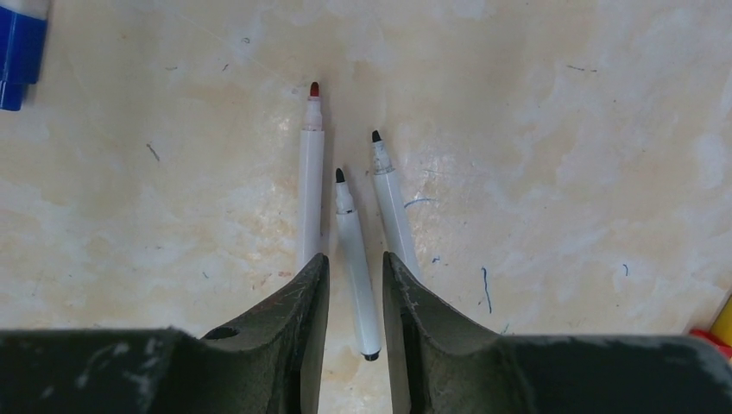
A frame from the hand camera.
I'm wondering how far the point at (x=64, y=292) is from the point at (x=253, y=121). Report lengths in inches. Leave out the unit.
4.4
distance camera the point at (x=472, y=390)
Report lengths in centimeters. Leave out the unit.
4.3
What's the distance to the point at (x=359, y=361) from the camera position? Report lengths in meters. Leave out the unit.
0.178
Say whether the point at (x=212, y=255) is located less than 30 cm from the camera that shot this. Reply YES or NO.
YES
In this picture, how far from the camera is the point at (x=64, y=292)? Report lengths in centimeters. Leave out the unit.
15.8
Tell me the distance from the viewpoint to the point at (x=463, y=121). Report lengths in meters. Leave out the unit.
0.148
